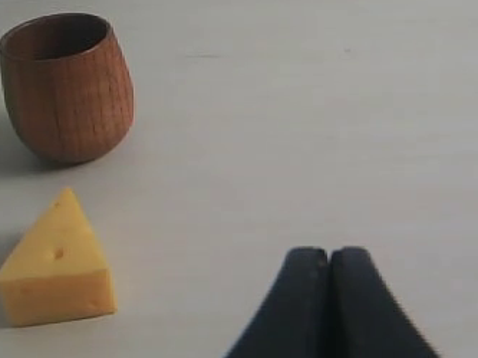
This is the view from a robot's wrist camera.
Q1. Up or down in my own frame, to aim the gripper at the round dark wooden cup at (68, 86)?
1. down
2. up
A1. 1

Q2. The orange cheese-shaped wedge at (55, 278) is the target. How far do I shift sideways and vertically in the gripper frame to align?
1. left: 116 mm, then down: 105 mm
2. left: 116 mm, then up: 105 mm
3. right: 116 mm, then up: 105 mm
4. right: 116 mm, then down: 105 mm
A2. 1

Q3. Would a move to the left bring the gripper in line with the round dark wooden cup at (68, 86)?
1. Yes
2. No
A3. 1

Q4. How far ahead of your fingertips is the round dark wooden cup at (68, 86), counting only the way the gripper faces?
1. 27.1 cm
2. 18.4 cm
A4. 1

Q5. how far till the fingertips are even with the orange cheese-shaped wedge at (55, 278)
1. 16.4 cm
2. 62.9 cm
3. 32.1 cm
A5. 1

